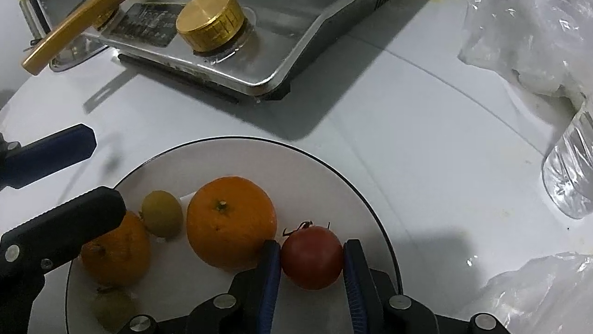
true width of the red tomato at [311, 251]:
2.7 cm.
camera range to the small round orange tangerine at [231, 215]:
11.5 cm.
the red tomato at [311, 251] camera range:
11.3 cm.
